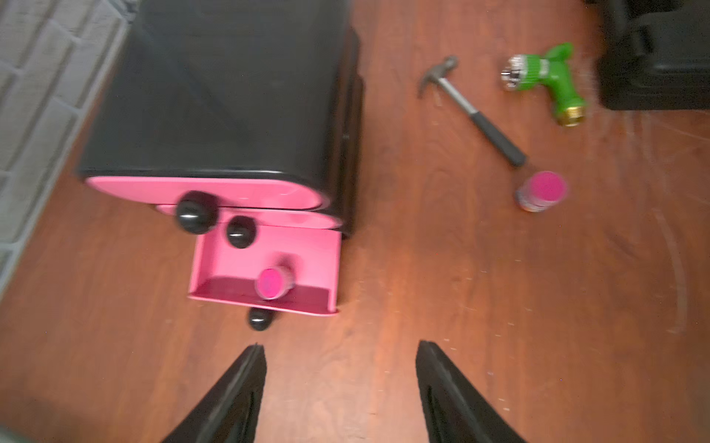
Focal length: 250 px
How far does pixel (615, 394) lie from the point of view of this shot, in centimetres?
23.7 cm
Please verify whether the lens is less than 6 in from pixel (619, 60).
nope
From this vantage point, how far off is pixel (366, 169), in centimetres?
33.8 cm
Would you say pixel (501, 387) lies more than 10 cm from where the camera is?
yep
